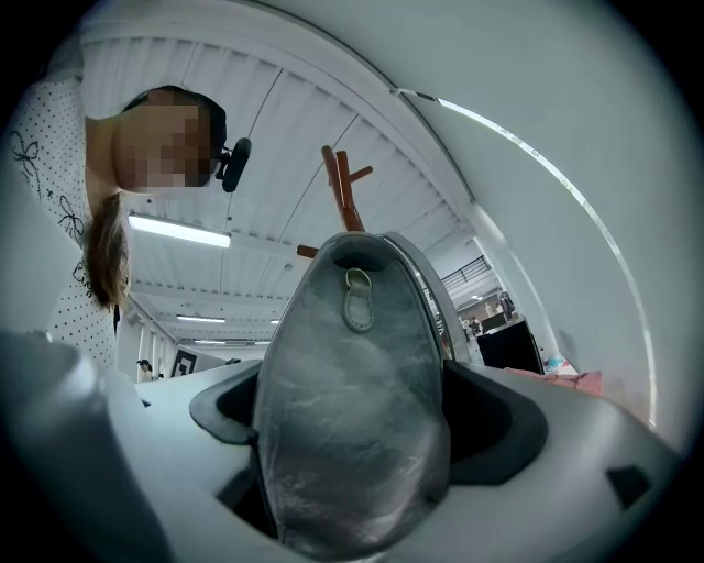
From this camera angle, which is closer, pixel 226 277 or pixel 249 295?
pixel 226 277

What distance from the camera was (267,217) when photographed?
1.918 m

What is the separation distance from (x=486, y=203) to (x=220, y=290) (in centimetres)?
467.7

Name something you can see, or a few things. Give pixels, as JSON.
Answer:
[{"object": "bag", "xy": [352, 430]}]

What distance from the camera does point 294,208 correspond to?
1920 mm

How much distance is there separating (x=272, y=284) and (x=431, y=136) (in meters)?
3.511

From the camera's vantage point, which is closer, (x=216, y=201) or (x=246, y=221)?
(x=216, y=201)

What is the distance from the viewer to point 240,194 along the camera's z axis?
5.021ft

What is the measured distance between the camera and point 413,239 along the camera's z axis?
3075 millimetres

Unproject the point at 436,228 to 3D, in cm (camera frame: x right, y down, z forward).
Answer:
(160.9, -101.4, 289.5)

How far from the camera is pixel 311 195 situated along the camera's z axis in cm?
181.8

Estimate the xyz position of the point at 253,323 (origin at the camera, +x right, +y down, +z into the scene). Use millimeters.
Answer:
(-3169, 1377, 4836)

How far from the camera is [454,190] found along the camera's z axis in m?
1.791

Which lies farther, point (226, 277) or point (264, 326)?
point (264, 326)

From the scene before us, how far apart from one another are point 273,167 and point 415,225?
2335mm

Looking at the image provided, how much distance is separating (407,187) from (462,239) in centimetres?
174.6

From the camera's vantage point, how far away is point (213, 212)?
62.62 inches

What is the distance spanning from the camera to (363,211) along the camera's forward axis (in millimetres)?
2234
